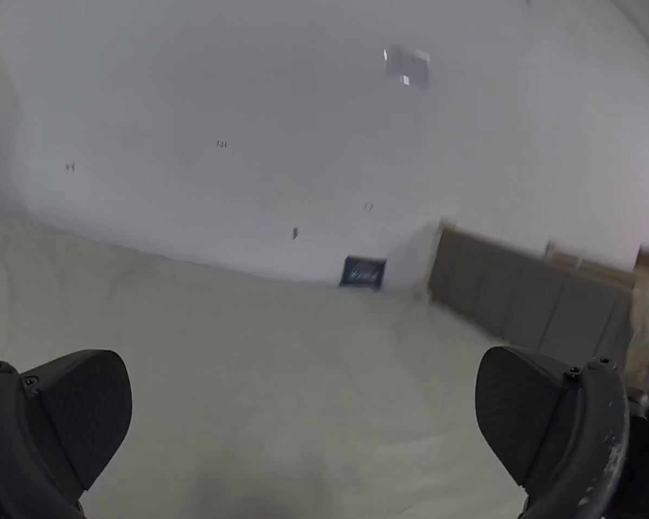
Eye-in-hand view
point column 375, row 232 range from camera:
1242 mm
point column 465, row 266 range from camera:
1007 mm
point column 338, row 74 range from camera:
1047 mm
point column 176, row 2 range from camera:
832 mm
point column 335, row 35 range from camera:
999 mm
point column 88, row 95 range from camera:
870 mm
